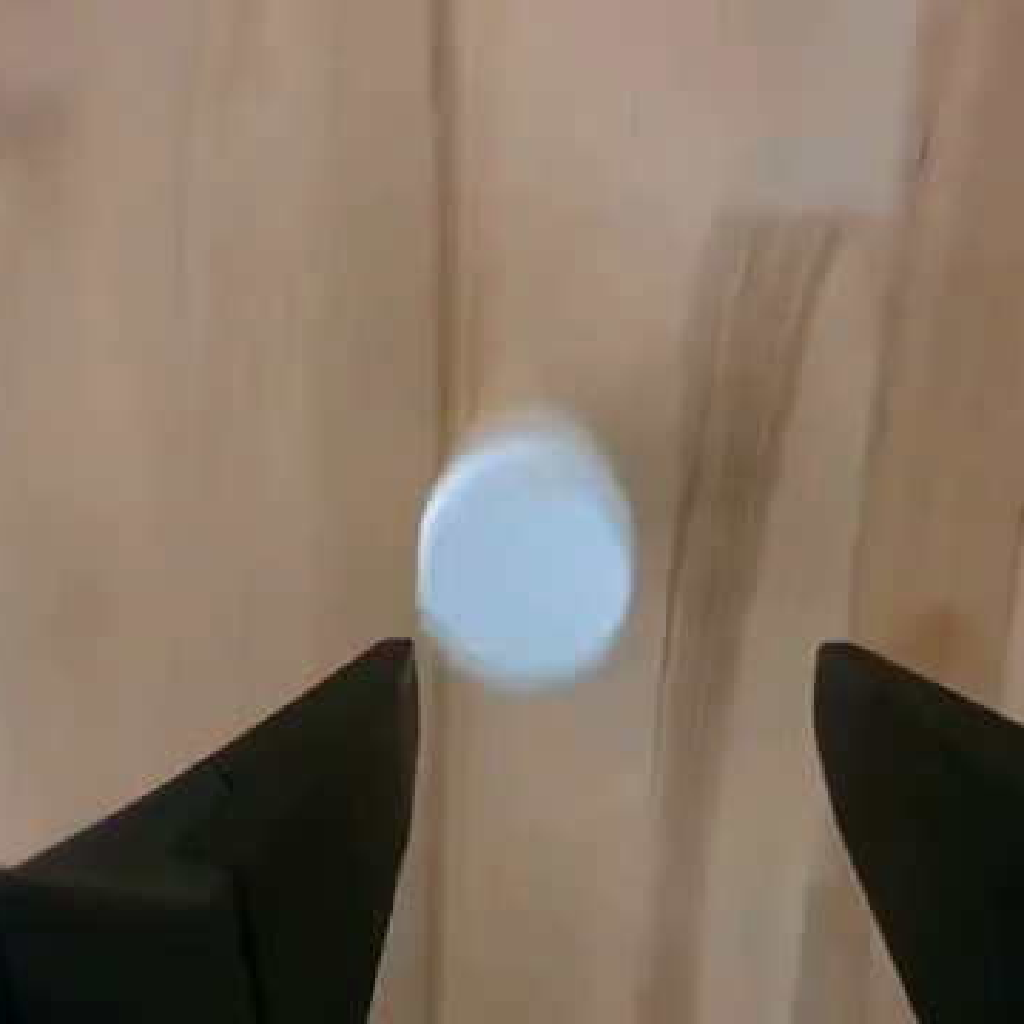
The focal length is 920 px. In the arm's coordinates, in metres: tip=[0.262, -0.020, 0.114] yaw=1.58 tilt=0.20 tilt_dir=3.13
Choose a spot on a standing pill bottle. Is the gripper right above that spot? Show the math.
Standing pill bottle: pixel (524, 556)
Spot straight below the gripper: (583, 542)
Offset right in the image: about -0.013 m
Offset up in the image: about -0.003 m
Image right, in the arm's axes = (cos(yaw), sin(yaw)) = (cos(1.58), sin(1.58)) = (-0.009, 1.000)
Image up, in the arm's axes = (-sin(yaw), cos(yaw)) = (-1.000, -0.009)
Move = offset right * image right + offset up * image up = -0.013 * (-0.009, 1.000) + (-0.003) * (-1.000, -0.009) = (0.003, -0.013) m
Target = tip + move = (0.262, -0.020) + (0.003, -0.013) = (0.265, -0.033) m
Distance to move = sqrt(0.003^2 + (-0.013)^2) = 0.013 m
Lined up (within 0.02 m)? 0.013 < 0.02, so yes
